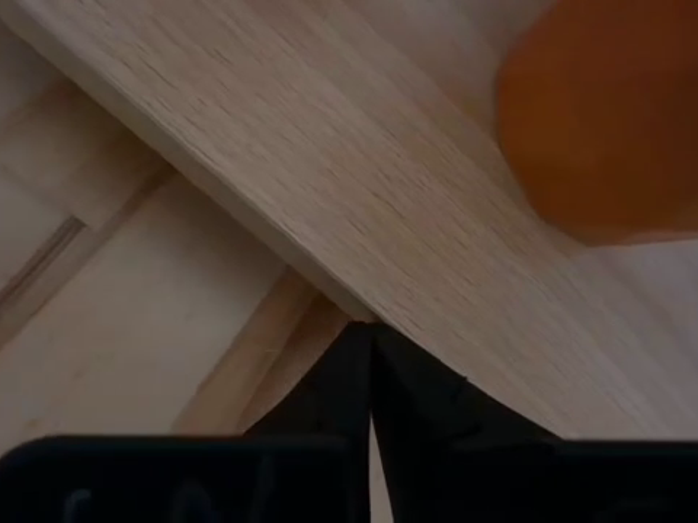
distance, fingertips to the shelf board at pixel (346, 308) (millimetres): 11
